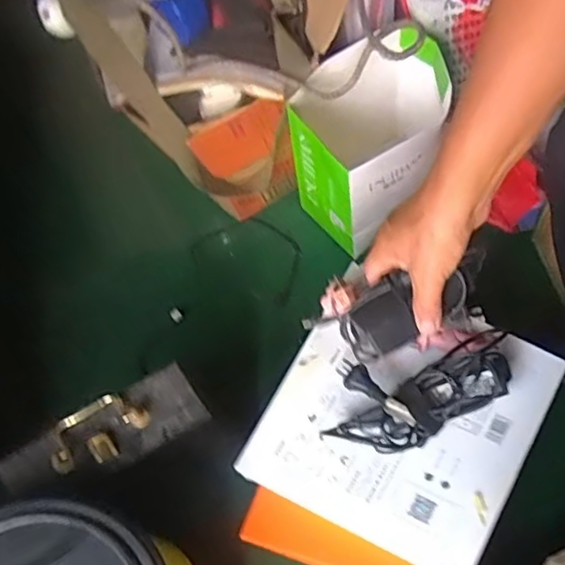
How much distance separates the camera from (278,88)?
794mm

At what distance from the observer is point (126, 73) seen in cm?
84.5

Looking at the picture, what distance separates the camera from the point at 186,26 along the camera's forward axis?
31.66 inches

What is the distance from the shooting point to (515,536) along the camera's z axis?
0.61m

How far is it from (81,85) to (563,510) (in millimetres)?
889

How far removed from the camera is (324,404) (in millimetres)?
636

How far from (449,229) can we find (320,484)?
30.1cm

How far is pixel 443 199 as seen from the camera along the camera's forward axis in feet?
1.50

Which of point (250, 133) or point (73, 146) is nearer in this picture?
point (250, 133)

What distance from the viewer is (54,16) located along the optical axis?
808 millimetres

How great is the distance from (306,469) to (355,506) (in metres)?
0.07

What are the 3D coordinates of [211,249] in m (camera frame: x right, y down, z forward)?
(-0.093, -0.034, 0.961)

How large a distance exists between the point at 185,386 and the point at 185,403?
0.064ft

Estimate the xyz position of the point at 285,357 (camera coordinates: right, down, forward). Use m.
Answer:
(0.009, 0.115, 0.851)

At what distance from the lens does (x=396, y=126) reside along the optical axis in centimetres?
97.2

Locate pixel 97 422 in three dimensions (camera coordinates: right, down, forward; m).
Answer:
(-0.182, 0.152, 0.640)

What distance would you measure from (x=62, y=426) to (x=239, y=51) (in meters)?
0.50

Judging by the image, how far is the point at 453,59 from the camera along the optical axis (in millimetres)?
900

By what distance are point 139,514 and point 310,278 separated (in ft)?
1.35
